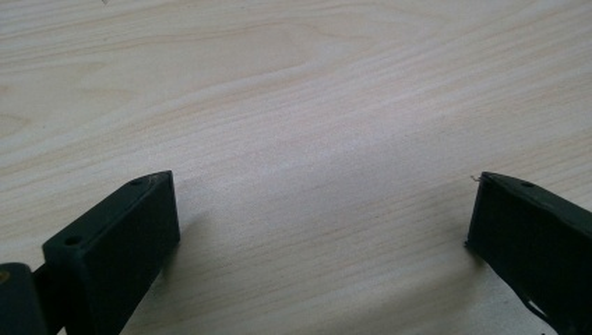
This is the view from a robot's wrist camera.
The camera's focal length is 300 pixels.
The estimated depth of the point at (479, 250) from the camera is 9.4 cm.
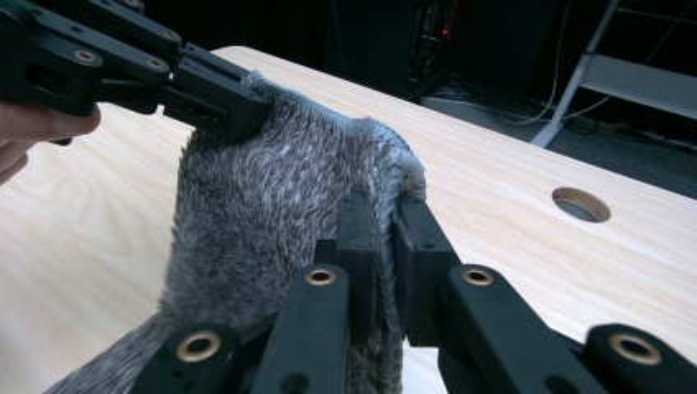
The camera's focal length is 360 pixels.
The estimated depth of the point at (433, 179) from the camera is 34.2 cm.
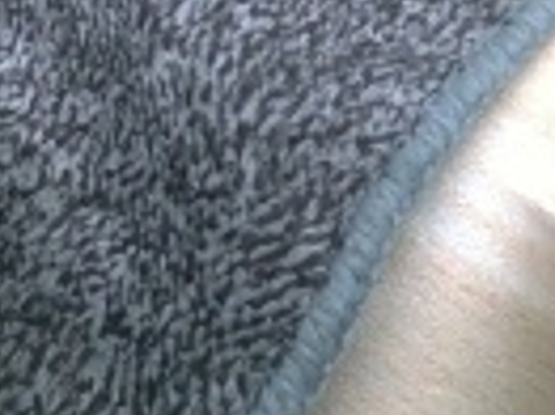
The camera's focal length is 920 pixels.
The estimated depth of the point at (61, 277) from the camera is 9.0 cm.
